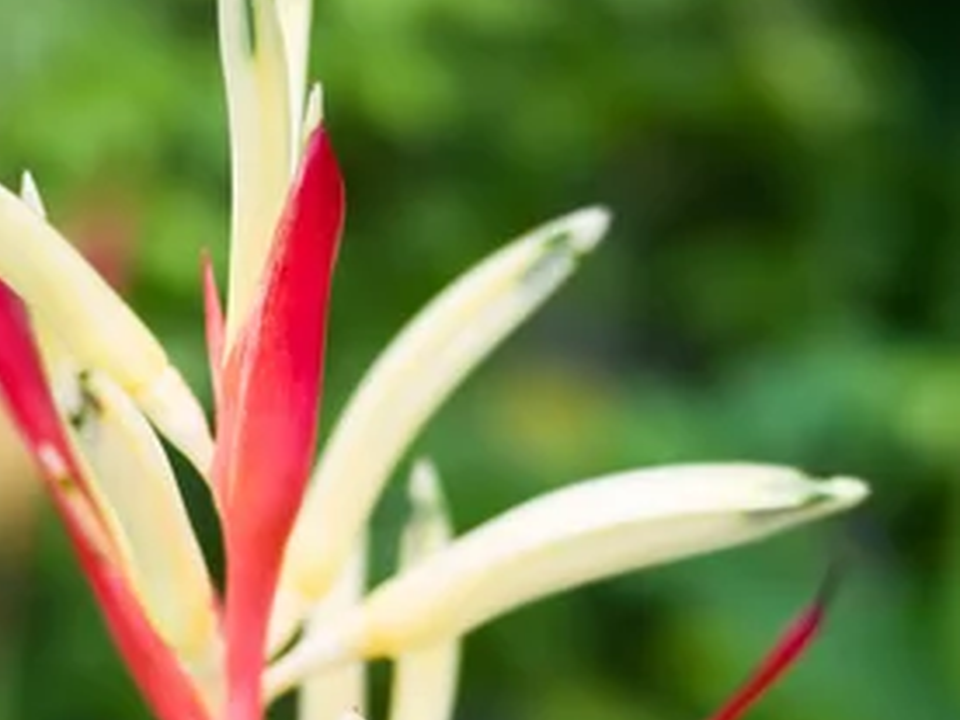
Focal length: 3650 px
- Is the bird of paradise flower less than 20 cm out from the lens? Yes or no?
- no
- Please tell me the depth of the curved petal @ x=572, y=554 as seen from the camera. I need it in centimeters. Roughly is fine. Tell me briefly.
- The curved petal @ x=572, y=554 is at a depth of 26 cm.
- I'd like to know the distance between the curved petal @ x=572, y=554 and the bird of paradise flower @ x=262, y=638. I need it in centimeters. Roughly is fine. Tell me briefly.
- distance from the curved petal @ x=572, y=554 to the bird of paradise flower @ x=262, y=638 is roughly 2 cm
- Estimate depth: the red flower part @ x=126, y=606. I need it in centimeters. Roughly is fine. Tell me briefly.
- Relative to the camera, the red flower part @ x=126, y=606 sits at a depth of 26 cm.
